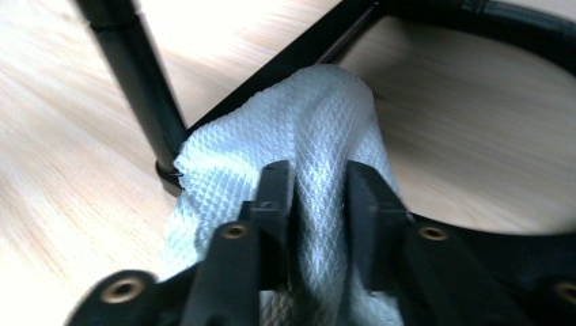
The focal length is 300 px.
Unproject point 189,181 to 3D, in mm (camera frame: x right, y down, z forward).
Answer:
(-38, 7, 115)

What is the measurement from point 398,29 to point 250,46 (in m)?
0.122

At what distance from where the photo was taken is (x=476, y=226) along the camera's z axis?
0.125 m

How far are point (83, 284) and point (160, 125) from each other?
0.228ft

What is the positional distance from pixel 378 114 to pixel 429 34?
11.2 cm

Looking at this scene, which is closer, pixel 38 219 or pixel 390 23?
pixel 38 219

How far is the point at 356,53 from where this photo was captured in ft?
0.715

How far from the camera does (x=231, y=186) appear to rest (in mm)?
106

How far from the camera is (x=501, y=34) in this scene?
22.1 cm

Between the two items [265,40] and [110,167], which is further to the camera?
[265,40]

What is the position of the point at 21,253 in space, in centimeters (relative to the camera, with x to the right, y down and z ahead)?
(-11.3, 3.8, 12.4)

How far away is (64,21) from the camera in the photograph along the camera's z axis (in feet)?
0.872

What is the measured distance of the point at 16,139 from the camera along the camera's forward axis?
169 millimetres

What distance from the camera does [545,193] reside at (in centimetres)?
13.6

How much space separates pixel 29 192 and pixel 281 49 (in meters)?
0.177

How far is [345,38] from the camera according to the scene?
22.7 cm

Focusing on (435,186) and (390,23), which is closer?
(435,186)
